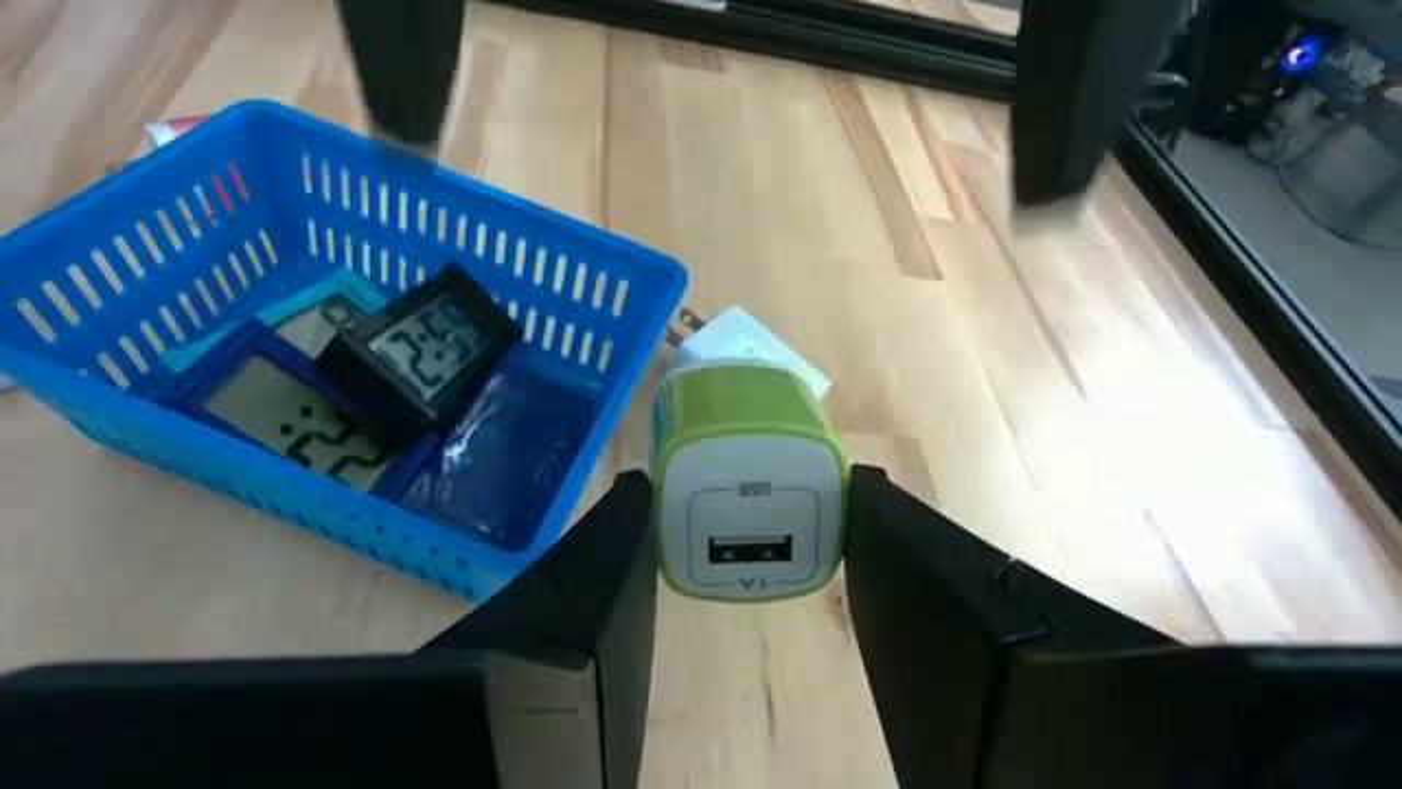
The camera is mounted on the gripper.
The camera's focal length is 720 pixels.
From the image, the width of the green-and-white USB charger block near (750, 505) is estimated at 2.7cm.
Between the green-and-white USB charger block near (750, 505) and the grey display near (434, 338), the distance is 14.7cm.
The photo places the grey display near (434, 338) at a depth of 21.6cm.
